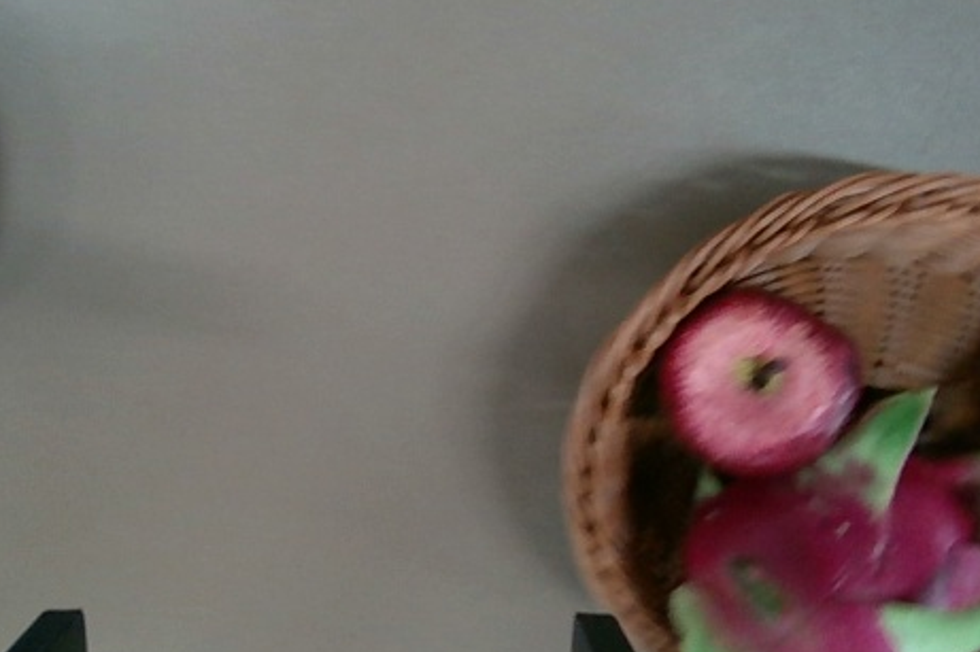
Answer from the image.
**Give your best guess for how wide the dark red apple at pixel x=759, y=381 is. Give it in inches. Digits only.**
2.7

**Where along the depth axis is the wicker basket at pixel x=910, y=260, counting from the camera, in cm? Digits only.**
35.3

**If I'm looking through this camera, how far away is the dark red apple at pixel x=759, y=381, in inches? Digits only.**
11.9

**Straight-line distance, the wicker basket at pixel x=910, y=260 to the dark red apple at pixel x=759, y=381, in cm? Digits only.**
11.5

